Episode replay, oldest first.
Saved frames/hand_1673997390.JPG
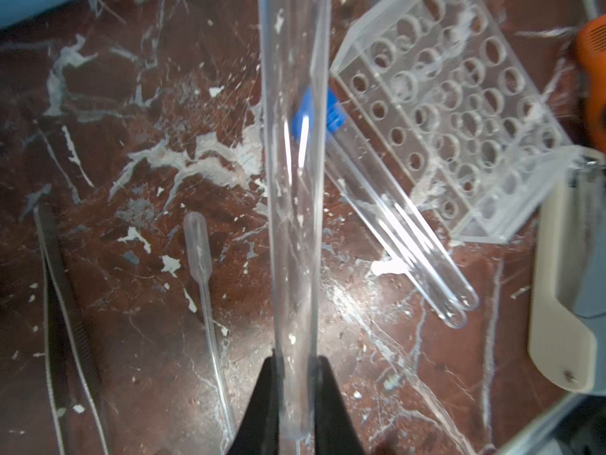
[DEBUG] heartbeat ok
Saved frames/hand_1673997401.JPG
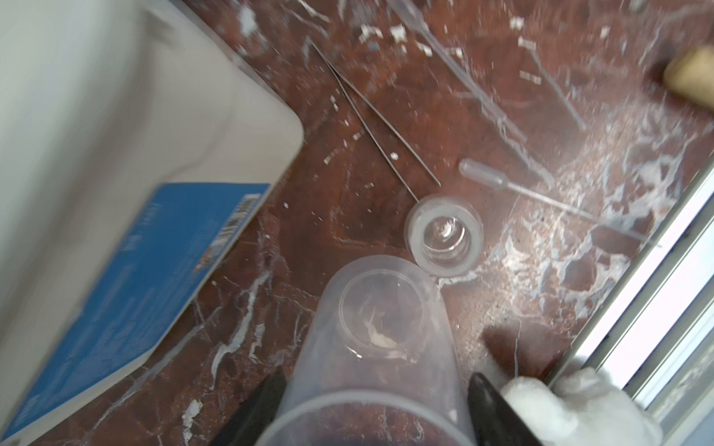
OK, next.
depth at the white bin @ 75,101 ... 0.079 metres
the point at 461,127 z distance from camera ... 0.209 metres
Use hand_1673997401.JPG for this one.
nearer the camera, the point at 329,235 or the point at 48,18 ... the point at 48,18
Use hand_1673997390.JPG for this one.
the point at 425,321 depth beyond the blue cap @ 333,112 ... 0.028 metres
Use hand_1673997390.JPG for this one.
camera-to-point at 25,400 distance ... 0.127 metres
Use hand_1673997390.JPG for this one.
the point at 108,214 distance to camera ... 0.134 metres
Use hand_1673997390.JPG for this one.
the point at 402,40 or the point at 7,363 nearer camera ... the point at 7,363
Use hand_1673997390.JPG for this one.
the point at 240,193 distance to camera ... 0.148 metres
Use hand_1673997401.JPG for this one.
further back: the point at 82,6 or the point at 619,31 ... the point at 619,31
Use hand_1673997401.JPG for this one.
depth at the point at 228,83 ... 0.137 metres
